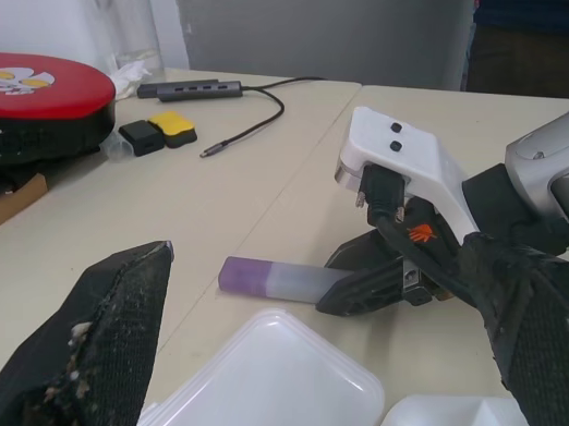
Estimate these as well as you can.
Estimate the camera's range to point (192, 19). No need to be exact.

91 cm

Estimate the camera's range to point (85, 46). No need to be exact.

75 cm

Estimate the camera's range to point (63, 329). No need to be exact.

6 cm

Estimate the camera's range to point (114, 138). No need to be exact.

57 cm

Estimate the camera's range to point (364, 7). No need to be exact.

86 cm

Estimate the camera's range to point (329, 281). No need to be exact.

32 cm

